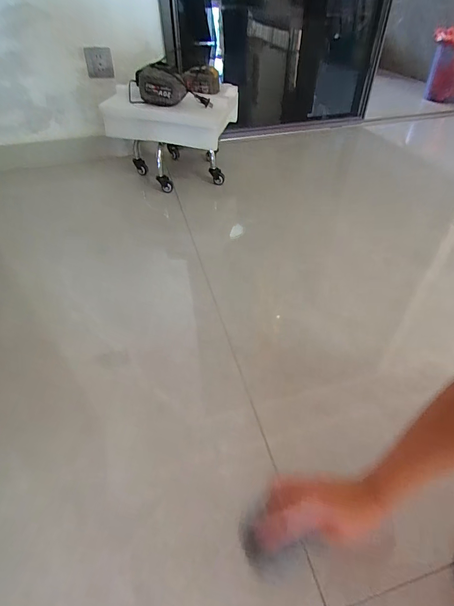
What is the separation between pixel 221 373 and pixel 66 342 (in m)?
0.325

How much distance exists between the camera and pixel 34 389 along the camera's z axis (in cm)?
60.2

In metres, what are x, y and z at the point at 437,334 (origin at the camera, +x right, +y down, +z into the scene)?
(0.435, 0.064, 0.703)

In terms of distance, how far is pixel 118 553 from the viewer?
43.3 centimetres

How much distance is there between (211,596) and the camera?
408 millimetres

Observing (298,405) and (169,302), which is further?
(169,302)

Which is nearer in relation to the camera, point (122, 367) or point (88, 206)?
point (122, 367)

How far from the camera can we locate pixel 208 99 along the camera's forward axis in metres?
1.028

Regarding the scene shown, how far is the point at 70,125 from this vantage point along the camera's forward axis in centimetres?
125.8

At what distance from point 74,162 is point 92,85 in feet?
0.908

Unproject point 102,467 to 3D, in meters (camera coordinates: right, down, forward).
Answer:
(-0.188, 0.248, 0.514)

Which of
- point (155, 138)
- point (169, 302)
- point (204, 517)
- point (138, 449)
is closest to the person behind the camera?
point (204, 517)

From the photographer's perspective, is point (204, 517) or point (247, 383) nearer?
point (204, 517)

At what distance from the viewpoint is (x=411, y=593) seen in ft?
1.350

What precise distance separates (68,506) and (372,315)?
0.648m

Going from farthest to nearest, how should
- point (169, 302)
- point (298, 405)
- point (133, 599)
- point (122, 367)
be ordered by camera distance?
point (169, 302), point (122, 367), point (298, 405), point (133, 599)

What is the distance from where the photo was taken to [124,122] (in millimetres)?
1018

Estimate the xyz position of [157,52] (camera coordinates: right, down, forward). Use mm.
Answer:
(-248, -887, 1206)

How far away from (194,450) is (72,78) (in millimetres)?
1316

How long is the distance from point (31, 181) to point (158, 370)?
1.046m

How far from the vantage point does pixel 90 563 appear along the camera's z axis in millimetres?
425

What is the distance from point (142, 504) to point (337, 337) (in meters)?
0.451

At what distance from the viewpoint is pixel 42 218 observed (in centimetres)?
133.2
